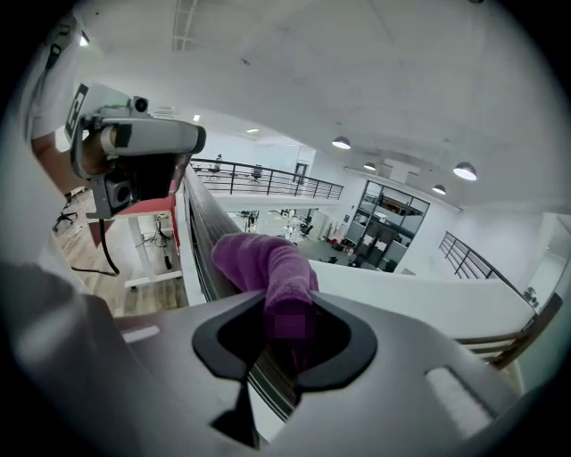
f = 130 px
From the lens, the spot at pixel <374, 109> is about 262 cm away.
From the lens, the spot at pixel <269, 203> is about 438 cm away.
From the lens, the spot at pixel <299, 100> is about 308 cm away.
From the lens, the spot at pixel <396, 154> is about 448 cm away.
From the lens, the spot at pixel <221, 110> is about 234 cm away.
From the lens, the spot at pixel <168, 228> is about 168 cm away.
